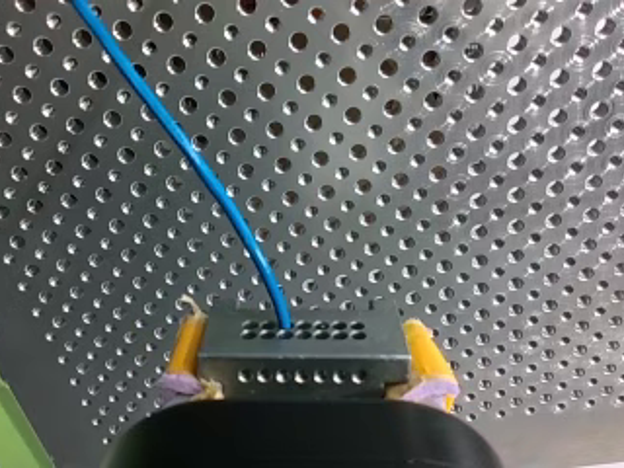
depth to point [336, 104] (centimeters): 29.6
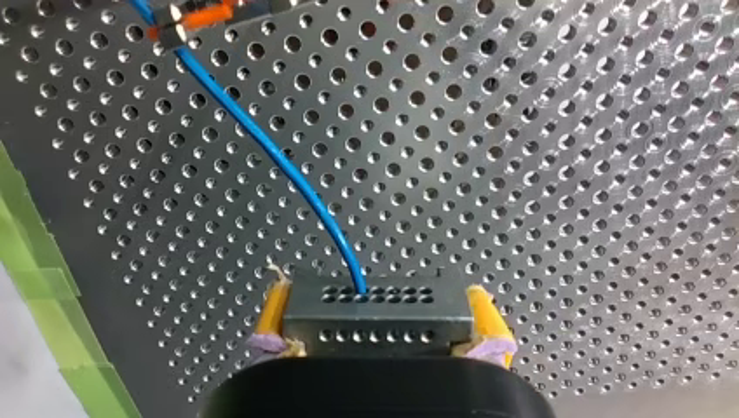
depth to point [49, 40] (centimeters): 27.7
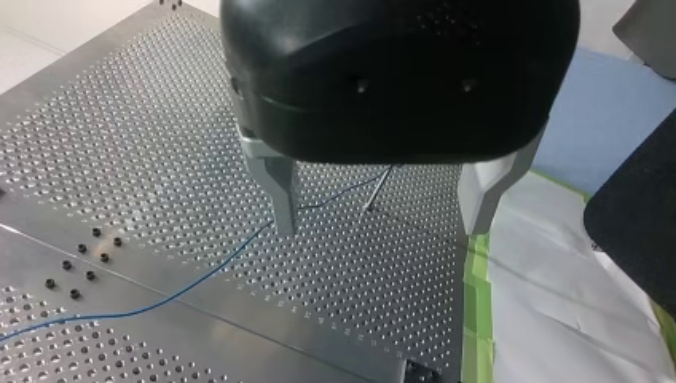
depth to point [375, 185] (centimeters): 91.1
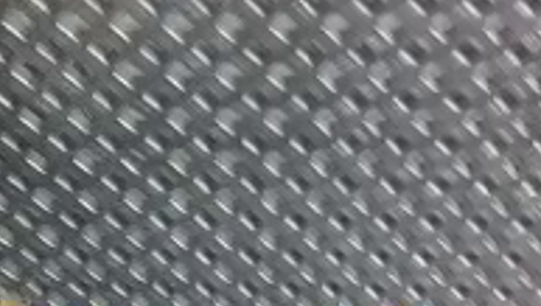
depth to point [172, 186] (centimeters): 36.2
